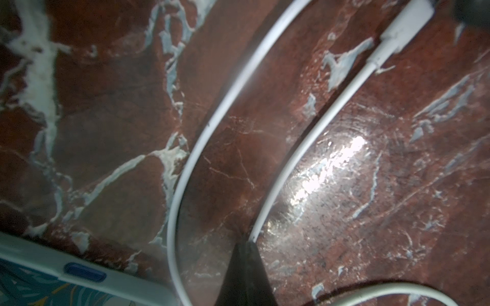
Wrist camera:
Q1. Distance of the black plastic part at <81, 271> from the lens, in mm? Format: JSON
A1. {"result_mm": 93}

